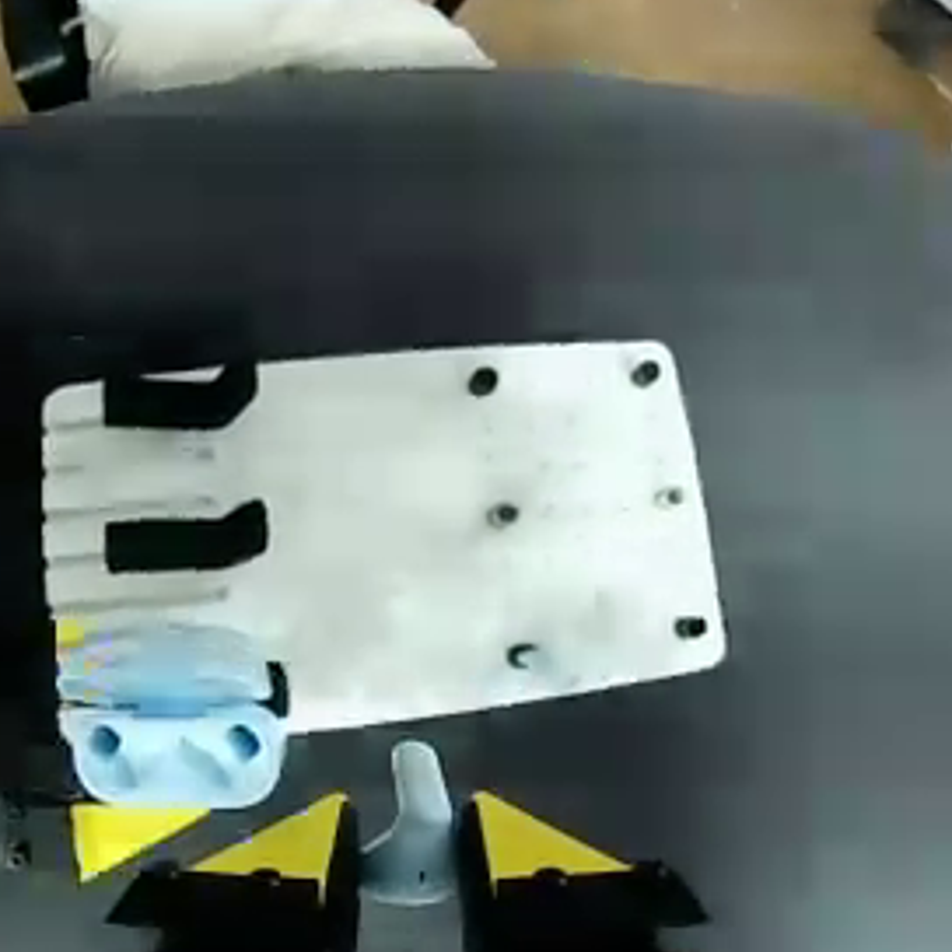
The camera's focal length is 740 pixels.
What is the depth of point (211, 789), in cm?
15.8
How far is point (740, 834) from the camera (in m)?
0.317
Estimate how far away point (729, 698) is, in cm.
32.7
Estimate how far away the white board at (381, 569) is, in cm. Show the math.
Real span ≈ 15.8 cm
Endpoints: (358, 358), (398, 720)
Span in the image = √((398 - 358)² + (720 - 358)²) = 364 px
Distance = focal length · real span / span in the image = 740 · 15.8 / 364 = 32.1 cm
